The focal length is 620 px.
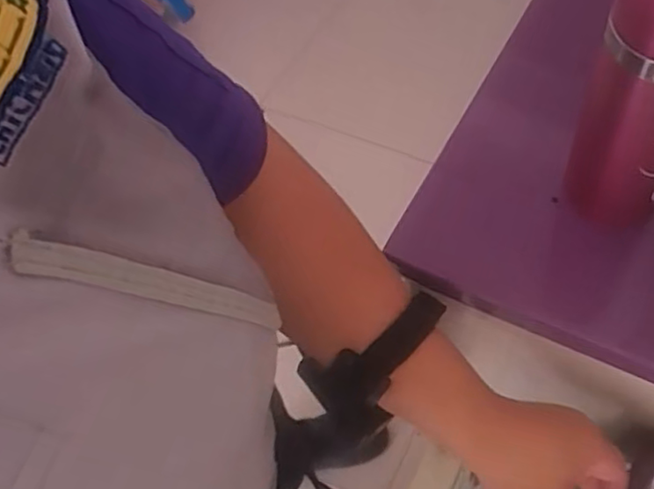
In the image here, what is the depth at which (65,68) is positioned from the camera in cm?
21.5

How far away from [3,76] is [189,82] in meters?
0.132

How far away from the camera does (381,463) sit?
1.268 metres

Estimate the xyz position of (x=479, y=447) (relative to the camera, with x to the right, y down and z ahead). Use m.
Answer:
(0.095, 0.121, 0.365)

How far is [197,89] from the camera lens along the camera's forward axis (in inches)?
12.95

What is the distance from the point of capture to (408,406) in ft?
1.230

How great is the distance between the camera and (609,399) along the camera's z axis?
1.416 ft

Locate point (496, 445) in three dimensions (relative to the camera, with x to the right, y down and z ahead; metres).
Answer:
(0.105, 0.120, 0.363)

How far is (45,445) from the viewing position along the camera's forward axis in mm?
202

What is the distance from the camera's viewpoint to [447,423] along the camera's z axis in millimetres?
367

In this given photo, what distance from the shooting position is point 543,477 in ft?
1.186

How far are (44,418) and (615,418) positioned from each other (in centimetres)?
40.1

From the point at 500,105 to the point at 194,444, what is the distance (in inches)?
14.38

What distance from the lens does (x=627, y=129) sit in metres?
0.319

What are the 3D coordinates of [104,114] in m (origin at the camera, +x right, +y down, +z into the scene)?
(-0.067, -0.042, 0.221)

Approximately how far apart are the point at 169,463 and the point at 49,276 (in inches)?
2.90
